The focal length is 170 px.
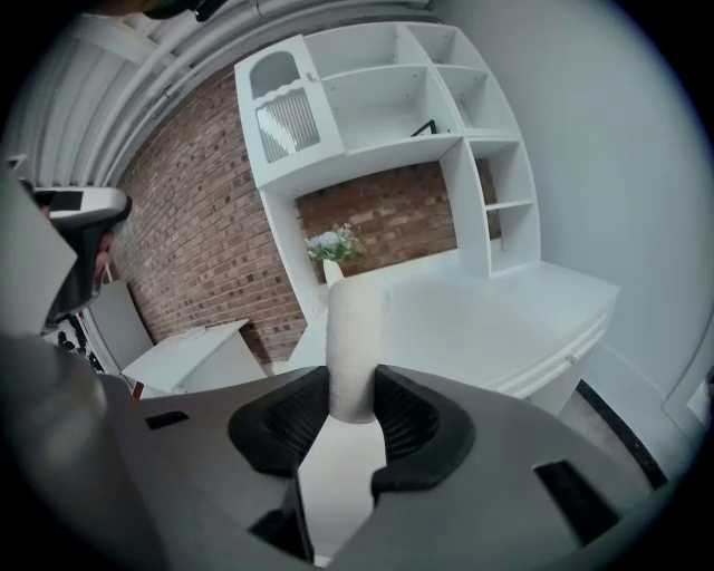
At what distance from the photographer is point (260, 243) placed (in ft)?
2.63

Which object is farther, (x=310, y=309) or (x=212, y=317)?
(x=212, y=317)

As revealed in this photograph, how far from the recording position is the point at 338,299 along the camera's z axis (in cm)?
10.9

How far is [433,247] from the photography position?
0.78 meters

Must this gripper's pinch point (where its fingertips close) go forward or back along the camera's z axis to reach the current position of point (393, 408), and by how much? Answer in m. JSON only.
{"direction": "back", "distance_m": 0.027}

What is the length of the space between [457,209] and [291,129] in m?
0.67

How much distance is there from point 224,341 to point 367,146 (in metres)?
1.04

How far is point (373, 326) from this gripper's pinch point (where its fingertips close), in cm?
3.0

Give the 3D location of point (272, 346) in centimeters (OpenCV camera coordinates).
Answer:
(-54.1, 42.7, 99.1)

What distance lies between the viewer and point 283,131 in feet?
1.28

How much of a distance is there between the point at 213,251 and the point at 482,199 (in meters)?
1.31

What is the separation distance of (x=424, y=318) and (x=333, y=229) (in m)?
0.57

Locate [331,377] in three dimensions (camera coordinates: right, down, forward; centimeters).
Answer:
(-1.6, 6.5, 10.2)

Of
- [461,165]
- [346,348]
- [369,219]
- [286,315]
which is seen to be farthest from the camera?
[286,315]

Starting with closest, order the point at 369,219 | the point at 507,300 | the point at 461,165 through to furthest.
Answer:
1. the point at 507,300
2. the point at 461,165
3. the point at 369,219

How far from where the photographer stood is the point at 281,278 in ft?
2.80

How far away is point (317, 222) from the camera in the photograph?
0.76m

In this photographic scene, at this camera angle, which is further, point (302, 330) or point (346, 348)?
point (302, 330)

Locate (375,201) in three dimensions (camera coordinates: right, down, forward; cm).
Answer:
(9.2, -36.9, 72.6)

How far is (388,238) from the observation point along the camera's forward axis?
0.78 metres

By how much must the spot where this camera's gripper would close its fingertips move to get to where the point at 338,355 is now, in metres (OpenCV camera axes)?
(-0.004, -0.005, -0.004)

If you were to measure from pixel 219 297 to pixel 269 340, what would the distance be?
0.43 m

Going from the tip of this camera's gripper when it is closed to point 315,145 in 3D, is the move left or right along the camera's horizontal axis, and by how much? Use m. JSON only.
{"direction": "left", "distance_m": 0.109}

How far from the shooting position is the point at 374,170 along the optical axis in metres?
0.60

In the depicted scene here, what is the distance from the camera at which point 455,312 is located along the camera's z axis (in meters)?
0.41

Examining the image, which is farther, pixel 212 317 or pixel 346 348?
pixel 212 317

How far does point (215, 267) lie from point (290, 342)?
2.164 feet
